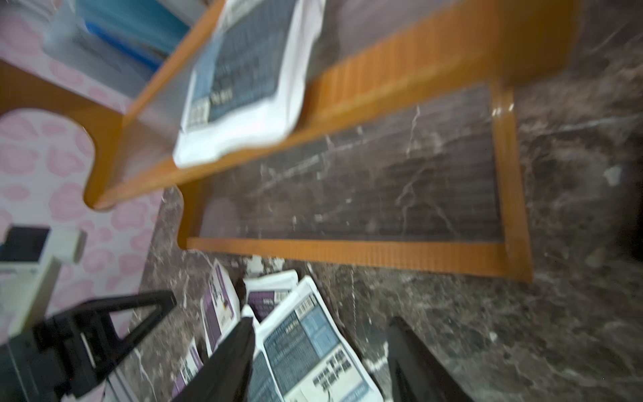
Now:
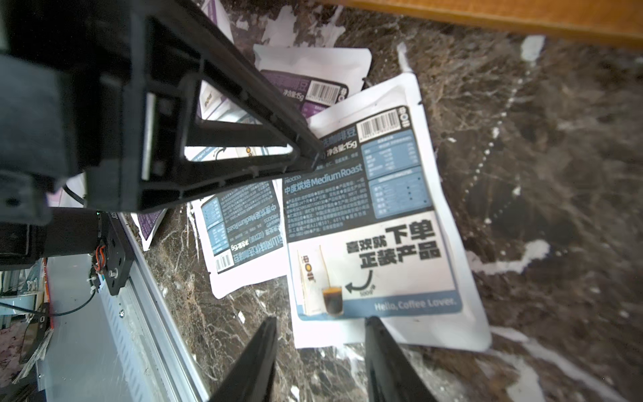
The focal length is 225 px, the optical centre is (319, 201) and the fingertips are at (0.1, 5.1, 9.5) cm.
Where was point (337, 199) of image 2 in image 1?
[299, 356]
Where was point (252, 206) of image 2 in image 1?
[260, 380]
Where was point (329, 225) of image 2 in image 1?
[300, 374]
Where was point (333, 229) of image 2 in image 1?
[303, 375]
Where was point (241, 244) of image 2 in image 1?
out of view
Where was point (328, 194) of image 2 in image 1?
[293, 355]
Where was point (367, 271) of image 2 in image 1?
[326, 392]
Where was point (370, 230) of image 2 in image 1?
[320, 366]
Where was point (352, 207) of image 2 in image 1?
[310, 359]
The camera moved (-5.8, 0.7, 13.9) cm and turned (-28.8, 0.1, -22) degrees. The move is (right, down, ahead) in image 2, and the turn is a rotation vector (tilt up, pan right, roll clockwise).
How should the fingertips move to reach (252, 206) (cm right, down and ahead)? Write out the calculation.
In image 1: (260, 380)
Lens distortion: small, but non-square pixels can throw off triangulation
Depth ≈ 16.4 cm
Right of the camera = (x − centre x) × depth ÷ focal length = (252 − 319) × 16.4 ÷ 225 = -4.9 cm
Down from the camera = (y − centre y) × depth ÷ focal length = (206 − 201) × 16.4 ÷ 225 = 0.4 cm
From the fingertips = (right, down, depth) − fingertips = (-4.9, 0.4, 16.4) − (0.1, 5.1, 9.5) = (-5.0, -4.7, 6.9) cm
Would closing now pinch that exact spot? no
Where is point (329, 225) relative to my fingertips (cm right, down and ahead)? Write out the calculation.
In image 1: (300, 374)
Lens distortion: small, but non-square pixels can throw off triangulation
Depth ≈ 13.0 cm
Right of the camera = (x − centre x) × depth ÷ focal length = (329 − 319) × 13.0 ÷ 225 = 0.6 cm
Down from the camera = (y − centre y) × depth ÷ focal length = (225 − 201) × 13.0 ÷ 225 = 1.4 cm
From the fingertips = (right, down, depth) − fingertips = (0.6, 1.4, 13.0) − (0.1, 5.1, 9.5) = (0.5, -3.7, 3.5) cm
Would closing now pinch that exact spot? no
